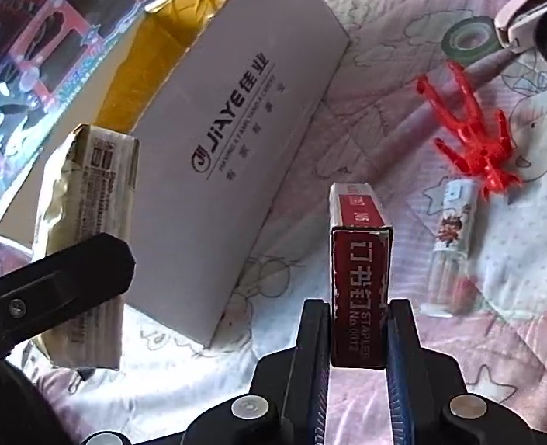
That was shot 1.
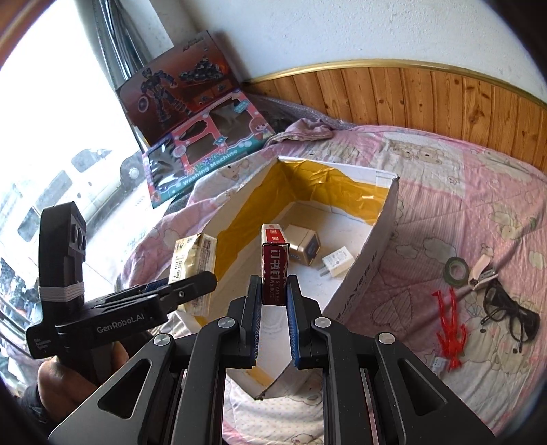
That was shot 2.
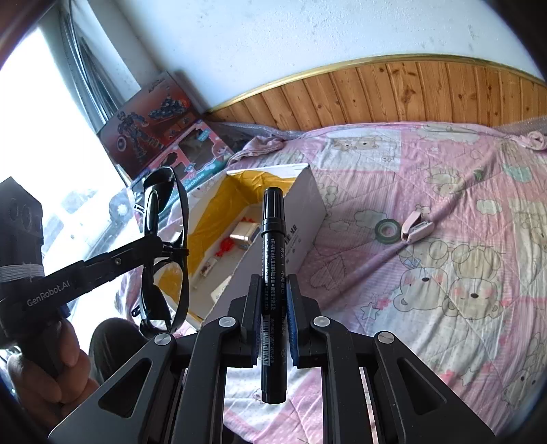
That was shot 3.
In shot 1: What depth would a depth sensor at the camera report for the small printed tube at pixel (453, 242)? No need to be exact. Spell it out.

twenty-four centimetres

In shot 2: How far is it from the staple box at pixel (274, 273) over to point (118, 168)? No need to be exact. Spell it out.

four hundred seventy-four centimetres

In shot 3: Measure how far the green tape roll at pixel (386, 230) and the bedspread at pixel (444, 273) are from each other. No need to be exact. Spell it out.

thirteen centimetres

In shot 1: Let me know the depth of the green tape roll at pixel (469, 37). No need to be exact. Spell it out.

thirty-two centimetres

